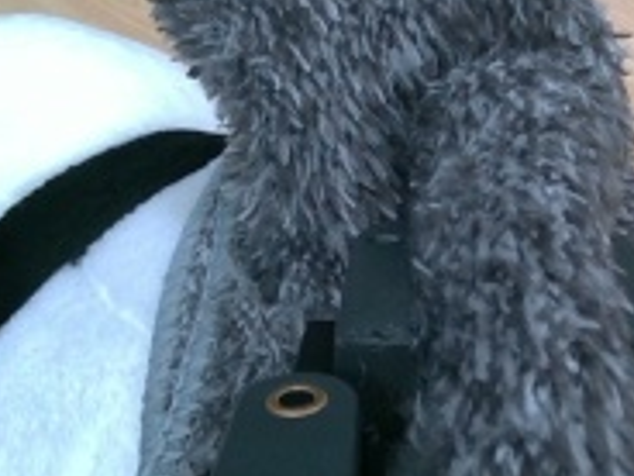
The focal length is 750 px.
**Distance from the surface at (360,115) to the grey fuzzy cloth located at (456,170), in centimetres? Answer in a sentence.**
A string stretched from the grey fuzzy cloth located at (456,170) to the surface at (360,115) would measure 1.9 centimetres.

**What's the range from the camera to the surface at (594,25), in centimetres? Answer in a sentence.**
Seen from the camera, the surface at (594,25) lies at a depth of 10.3 centimetres.

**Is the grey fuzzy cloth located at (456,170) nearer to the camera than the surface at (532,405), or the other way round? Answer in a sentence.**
From the camera's viewpoint, the closer of the surface at (532,405) and the grey fuzzy cloth located at (456,170) is the surface at (532,405).

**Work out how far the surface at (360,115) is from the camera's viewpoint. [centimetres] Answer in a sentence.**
The estimated depth of the surface at (360,115) from the camera is 10.3 centimetres.

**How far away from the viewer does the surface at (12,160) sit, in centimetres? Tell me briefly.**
The surface at (12,160) is at a depth of 18.0 centimetres.

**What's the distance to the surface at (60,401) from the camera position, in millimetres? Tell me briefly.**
The surface at (60,401) sits 134 millimetres from the camera.

